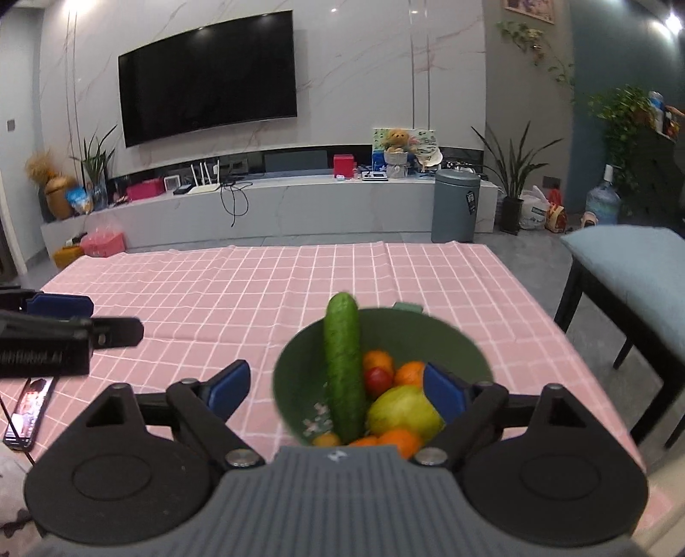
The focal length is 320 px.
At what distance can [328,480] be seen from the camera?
5.0 centimetres

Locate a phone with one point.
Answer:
(28, 407)

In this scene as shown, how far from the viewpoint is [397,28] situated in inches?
56.02

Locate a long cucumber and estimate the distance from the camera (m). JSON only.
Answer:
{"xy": [343, 364], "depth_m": 0.282}

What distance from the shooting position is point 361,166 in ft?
6.262

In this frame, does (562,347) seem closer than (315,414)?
No

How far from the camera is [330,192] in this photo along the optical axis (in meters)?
1.714

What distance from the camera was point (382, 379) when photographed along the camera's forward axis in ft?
0.961

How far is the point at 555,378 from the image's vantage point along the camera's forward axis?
12.80 inches

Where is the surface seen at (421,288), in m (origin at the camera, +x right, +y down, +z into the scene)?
(0.142, -0.001, 0.528)

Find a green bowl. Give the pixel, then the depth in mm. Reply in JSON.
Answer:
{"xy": [441, 343], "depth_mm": 318}

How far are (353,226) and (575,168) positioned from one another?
69.35 inches

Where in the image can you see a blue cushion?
(634, 257)

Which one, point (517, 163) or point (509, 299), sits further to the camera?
point (517, 163)

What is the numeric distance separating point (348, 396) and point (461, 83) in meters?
2.033

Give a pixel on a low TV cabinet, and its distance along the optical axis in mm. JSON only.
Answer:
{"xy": [257, 206], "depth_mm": 1750}

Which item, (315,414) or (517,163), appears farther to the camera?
(517,163)

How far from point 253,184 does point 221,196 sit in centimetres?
21.4

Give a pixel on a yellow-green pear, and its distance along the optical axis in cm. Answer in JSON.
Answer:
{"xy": [403, 411], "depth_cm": 24.9}

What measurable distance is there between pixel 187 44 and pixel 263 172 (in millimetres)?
1022

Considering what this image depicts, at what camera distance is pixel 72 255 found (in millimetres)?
1685

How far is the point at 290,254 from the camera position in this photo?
2.159 feet

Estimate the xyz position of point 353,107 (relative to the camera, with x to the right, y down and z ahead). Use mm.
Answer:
(99, -1079, 1700)
